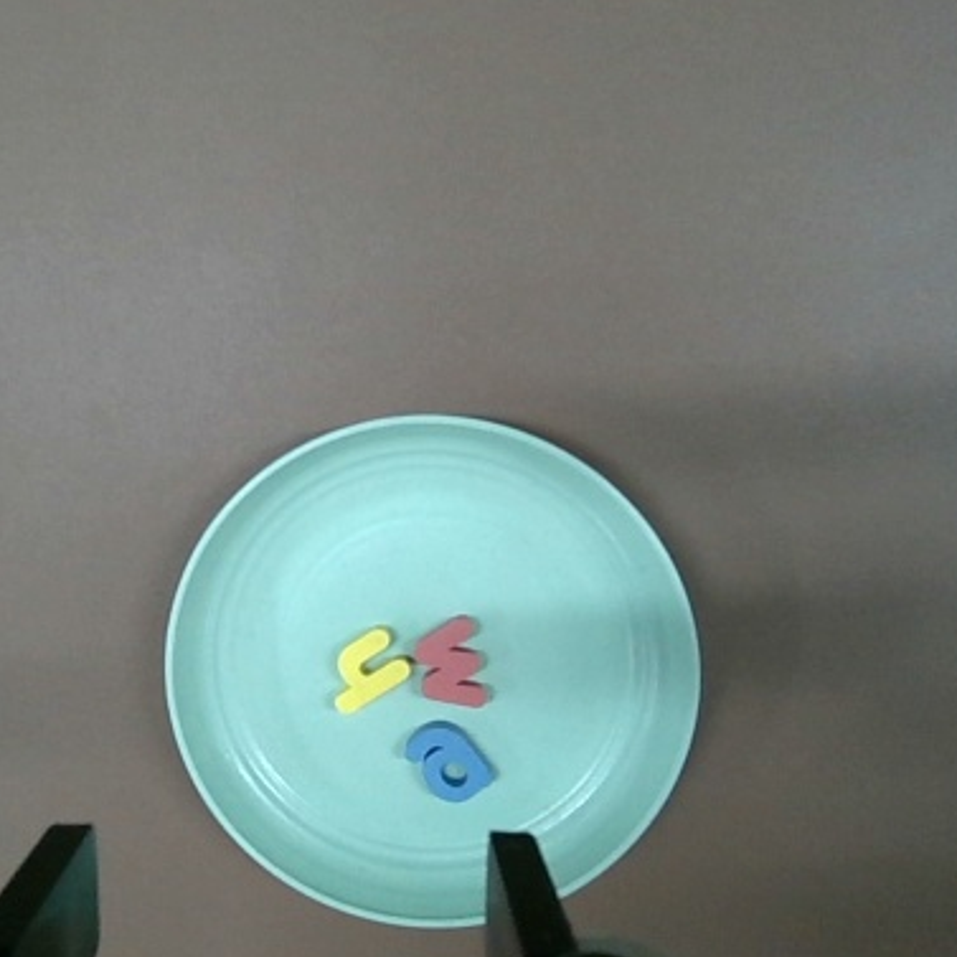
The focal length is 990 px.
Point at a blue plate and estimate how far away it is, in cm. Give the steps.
Pixel: (409, 521)
Opposite edges: (183, 751), (682, 585)
Size in pixels = √((682 − 183)² + (751 − 585)²) = 526 px
Actual size ≈ 19.9 cm
Distance = focal length × actual size ÷ size in pixels = 990 × 19.9 ÷ 526 = 37.5 cm
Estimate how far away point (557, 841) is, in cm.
38.7
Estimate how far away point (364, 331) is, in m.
0.378
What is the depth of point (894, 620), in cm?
37.3
